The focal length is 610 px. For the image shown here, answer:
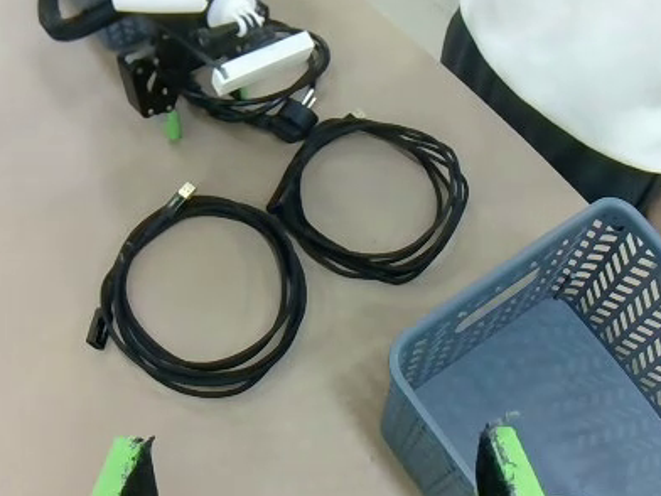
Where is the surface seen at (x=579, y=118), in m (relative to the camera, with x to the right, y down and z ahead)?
(0.255, -0.134, 0.583)

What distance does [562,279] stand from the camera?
18.77 inches

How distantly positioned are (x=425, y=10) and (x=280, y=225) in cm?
202.3

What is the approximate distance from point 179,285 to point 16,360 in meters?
0.150

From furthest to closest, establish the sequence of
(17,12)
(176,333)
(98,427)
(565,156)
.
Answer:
1. (17,12)
2. (565,156)
3. (176,333)
4. (98,427)

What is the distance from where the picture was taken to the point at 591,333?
488 millimetres

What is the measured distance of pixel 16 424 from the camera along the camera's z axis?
16.38 inches

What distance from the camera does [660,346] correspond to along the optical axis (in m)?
0.424

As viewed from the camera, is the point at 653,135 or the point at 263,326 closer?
the point at 263,326

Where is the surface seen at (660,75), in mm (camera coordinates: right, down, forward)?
(304, -162, 494)

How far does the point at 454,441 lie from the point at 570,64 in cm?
37.2

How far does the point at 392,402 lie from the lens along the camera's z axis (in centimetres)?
36.4

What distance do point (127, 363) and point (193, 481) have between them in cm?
10.7

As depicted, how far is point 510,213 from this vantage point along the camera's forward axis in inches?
21.69

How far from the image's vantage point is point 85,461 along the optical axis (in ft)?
1.336

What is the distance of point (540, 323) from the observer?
490 millimetres

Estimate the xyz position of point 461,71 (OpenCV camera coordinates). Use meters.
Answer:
(0.153, -0.207, 0.685)

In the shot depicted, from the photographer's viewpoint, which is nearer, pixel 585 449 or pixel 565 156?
pixel 585 449

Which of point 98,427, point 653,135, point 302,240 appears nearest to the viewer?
point 98,427

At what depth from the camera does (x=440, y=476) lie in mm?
352

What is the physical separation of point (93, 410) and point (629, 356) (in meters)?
0.430

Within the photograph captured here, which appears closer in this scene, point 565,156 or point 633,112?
point 633,112

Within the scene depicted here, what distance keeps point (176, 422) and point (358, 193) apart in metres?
0.256
